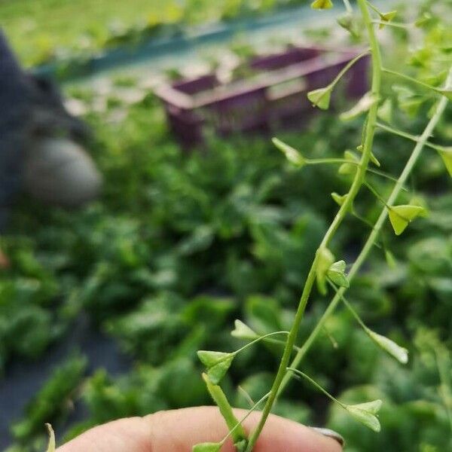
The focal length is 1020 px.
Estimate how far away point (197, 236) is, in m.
2.043
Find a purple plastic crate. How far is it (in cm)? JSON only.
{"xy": [259, 93], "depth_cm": 251.7}
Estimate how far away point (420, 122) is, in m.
2.265
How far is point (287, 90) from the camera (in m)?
2.593
